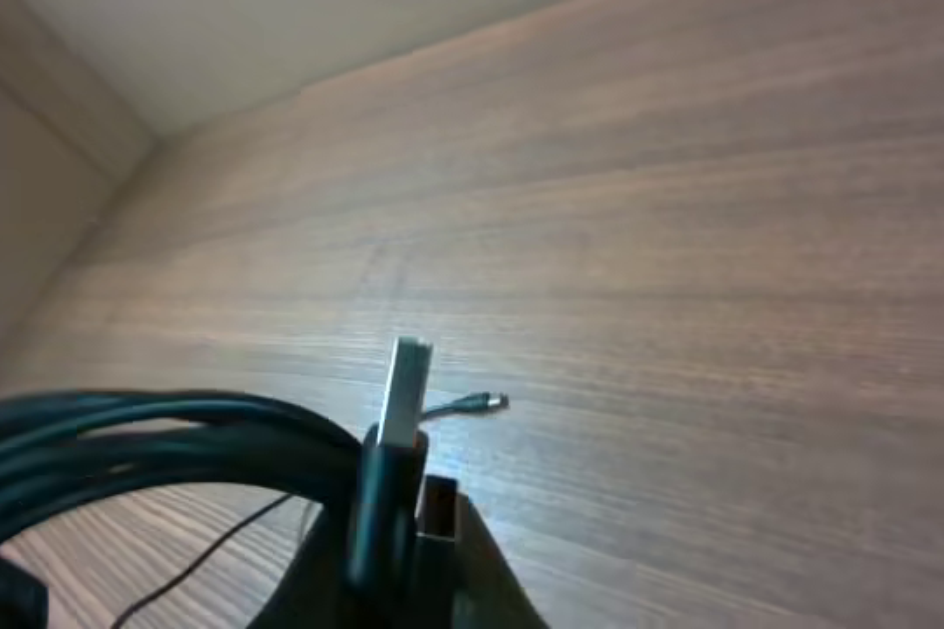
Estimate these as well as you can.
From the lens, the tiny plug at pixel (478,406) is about 32 centimetres away.
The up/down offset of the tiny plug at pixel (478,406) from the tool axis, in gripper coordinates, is 11 centimetres down.
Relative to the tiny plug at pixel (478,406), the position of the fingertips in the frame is lower.
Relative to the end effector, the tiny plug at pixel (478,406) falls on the right.
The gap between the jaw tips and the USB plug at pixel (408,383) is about 3 centimetres.
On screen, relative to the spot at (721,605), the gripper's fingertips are higher.
